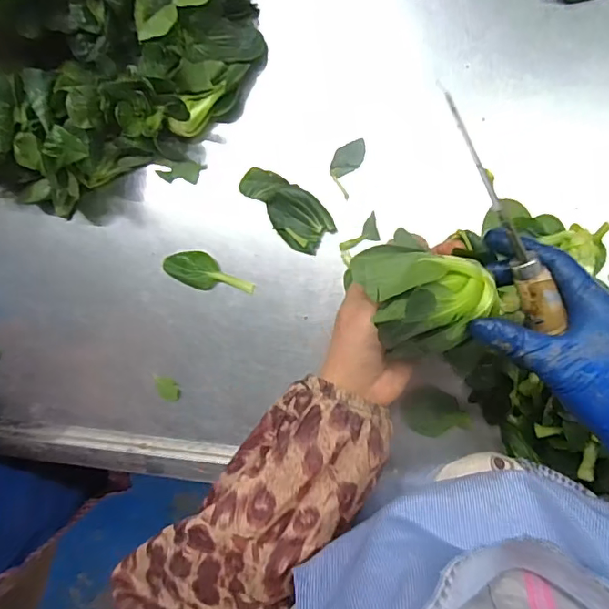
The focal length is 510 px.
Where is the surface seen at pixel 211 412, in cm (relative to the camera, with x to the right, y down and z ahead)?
(-8.4, 10.0, 48.2)

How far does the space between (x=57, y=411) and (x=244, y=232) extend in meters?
0.257

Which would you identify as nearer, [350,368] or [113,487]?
[350,368]

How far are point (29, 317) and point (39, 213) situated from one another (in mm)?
104

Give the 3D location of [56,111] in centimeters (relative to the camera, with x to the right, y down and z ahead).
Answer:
(-21.7, -17.1, 47.0)

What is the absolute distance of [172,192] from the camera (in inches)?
19.82

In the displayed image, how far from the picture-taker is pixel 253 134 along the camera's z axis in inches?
20.26

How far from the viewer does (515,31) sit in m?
0.434

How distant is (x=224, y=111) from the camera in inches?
18.87

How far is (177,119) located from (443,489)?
0.372 m

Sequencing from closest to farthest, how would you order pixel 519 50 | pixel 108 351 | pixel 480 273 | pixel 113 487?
1. pixel 480 273
2. pixel 519 50
3. pixel 108 351
4. pixel 113 487

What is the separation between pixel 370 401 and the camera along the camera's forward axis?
0.330 m

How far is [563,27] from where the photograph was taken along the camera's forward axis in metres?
0.427

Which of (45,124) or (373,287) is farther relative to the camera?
(45,124)

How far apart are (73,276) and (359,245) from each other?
285 mm

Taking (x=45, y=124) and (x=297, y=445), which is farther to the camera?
(x=45, y=124)

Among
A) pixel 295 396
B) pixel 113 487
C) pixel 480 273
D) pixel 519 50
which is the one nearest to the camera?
pixel 480 273

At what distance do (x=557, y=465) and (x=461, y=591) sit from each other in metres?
0.228

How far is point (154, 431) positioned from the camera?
49.7 centimetres

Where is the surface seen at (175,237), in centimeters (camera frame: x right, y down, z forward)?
(-12.3, -6.5, 50.4)

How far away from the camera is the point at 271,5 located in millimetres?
483

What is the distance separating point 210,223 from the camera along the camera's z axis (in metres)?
0.496

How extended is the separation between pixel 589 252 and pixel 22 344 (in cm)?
54.1
